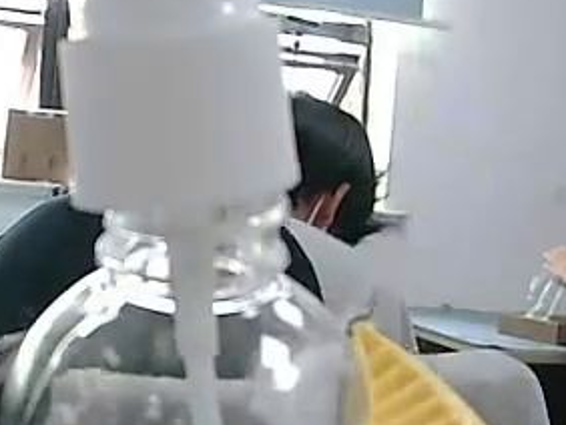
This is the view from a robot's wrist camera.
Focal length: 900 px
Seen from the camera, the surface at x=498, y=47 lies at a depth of 298.3 cm.
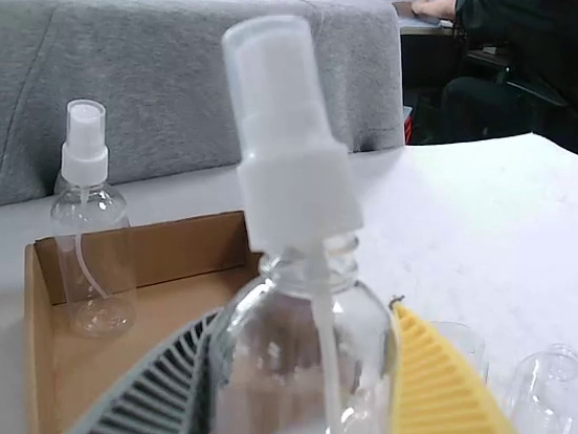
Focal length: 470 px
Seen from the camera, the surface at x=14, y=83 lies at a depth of 44.2 cm.
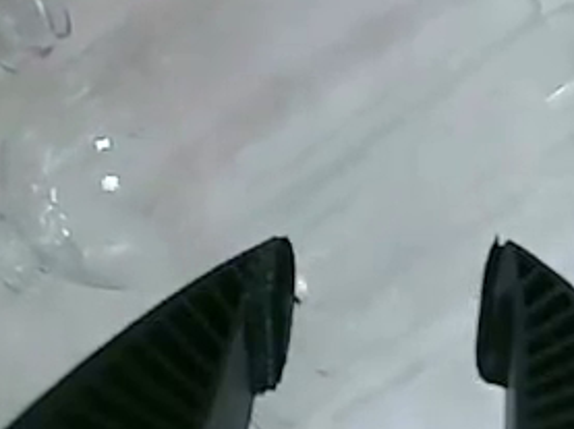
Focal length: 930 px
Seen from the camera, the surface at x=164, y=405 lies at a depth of 10.7 cm.
